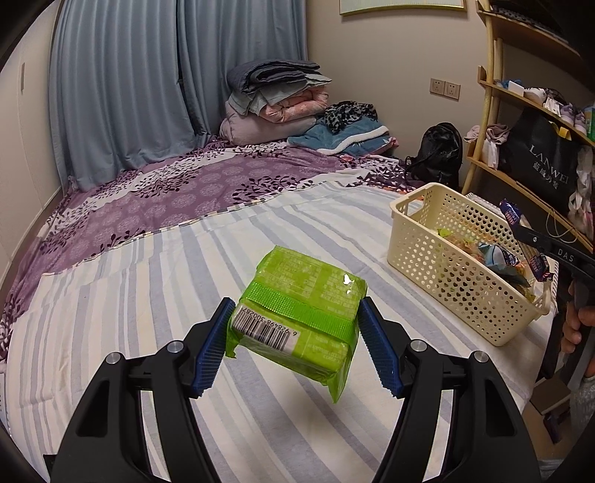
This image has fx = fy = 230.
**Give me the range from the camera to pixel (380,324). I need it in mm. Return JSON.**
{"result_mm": 87}

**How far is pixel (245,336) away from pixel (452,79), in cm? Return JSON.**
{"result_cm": 130}

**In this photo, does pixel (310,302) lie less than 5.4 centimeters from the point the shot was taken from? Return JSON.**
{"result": false}

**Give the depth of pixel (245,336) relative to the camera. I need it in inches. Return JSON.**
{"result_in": 4}

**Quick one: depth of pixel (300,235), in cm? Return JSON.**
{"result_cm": 45}

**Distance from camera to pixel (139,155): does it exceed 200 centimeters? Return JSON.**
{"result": false}

